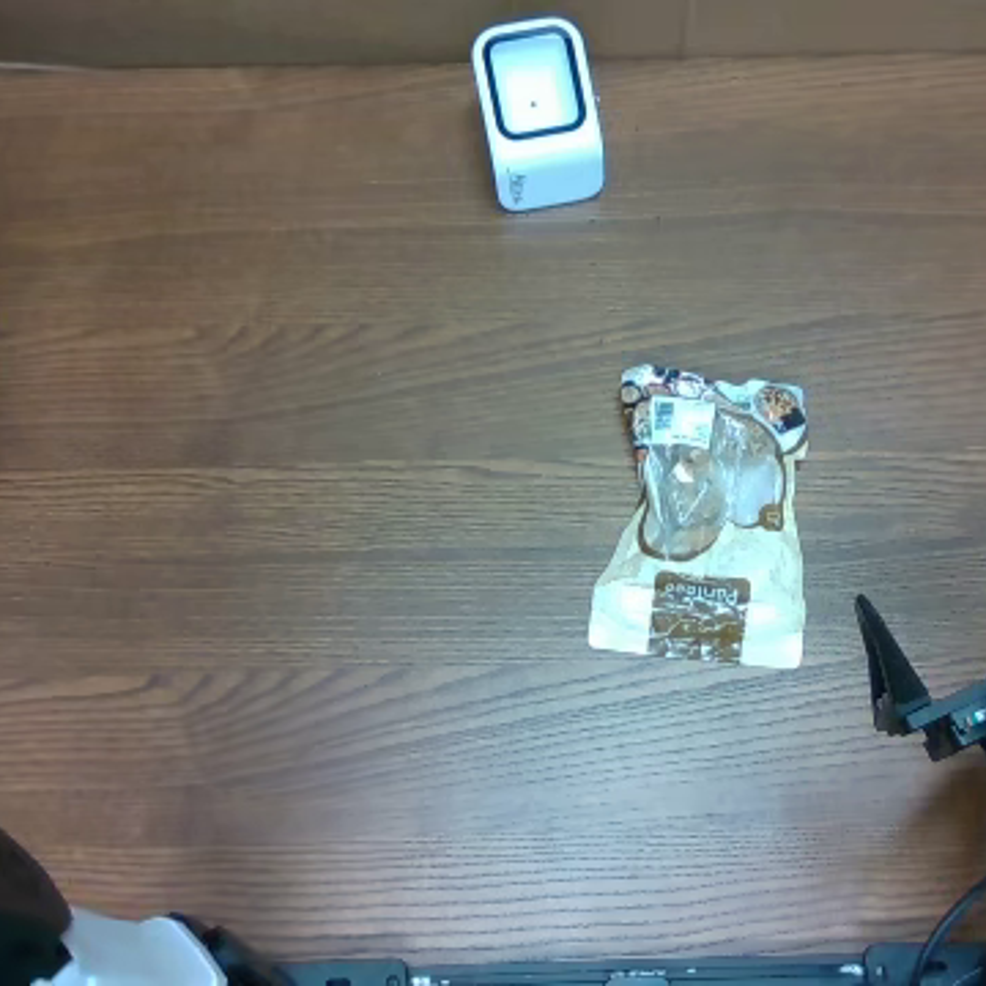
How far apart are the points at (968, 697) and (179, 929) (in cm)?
44.8
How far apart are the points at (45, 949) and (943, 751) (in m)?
0.465
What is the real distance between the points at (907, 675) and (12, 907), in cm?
46.0
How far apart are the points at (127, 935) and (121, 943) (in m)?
0.021
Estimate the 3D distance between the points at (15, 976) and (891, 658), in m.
0.461
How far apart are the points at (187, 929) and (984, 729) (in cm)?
44.8
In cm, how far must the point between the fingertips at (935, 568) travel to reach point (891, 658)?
7.2
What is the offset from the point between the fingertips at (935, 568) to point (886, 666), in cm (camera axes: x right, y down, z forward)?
-3.9, 5.3, -4.1
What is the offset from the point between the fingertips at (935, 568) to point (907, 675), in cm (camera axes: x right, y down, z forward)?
-2.9, 5.6, -4.8
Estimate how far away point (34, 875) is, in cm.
48.8
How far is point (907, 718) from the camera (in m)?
0.679
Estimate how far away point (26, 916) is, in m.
0.444
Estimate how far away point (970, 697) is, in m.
0.680
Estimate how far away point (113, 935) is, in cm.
60.5
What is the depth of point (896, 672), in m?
0.695
